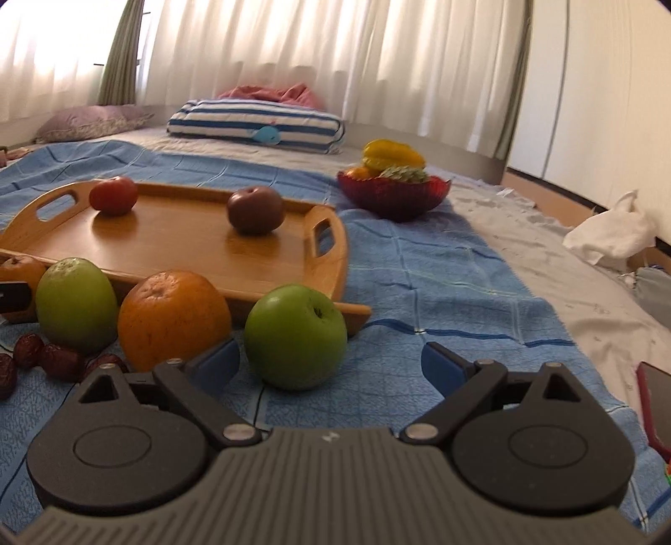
The surface at (316,40) is farther from the camera than the surface at (560,385) by 1.30 metres.
The surface at (353,12) is farther from the camera than the surface at (576,330) by 0.99 metres.
The surface at (348,118) is farther from the camera than the surface at (451,278) by 1.17 metres.
In this image, the depth of the surface at (563,305) is roughly 0.33 metres.
Going straight from the surface at (563,305) to the surface at (576,330) covers 0.07 metres.
